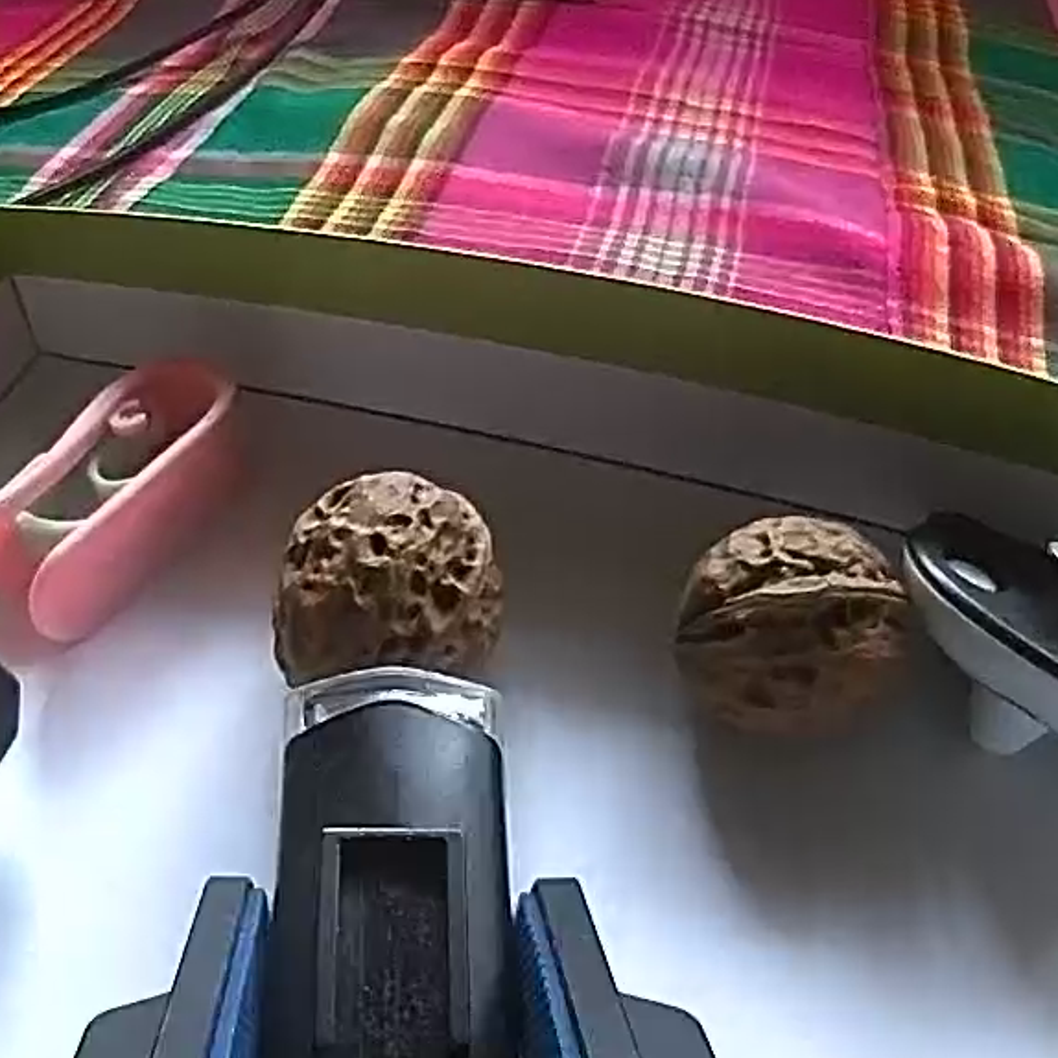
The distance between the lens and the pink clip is 0.165 m.
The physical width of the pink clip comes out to 0.024 m.
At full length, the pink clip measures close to 0.046 m.
